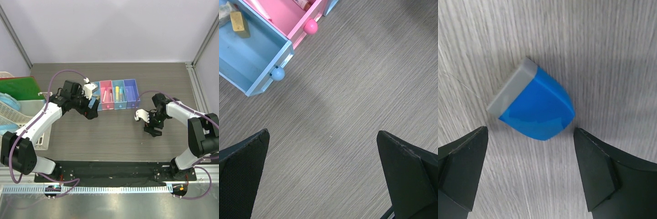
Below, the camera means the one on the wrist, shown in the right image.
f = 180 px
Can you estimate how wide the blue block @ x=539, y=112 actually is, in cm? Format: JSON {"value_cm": 5.2}
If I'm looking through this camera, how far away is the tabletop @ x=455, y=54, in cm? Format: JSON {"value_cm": 12.4}
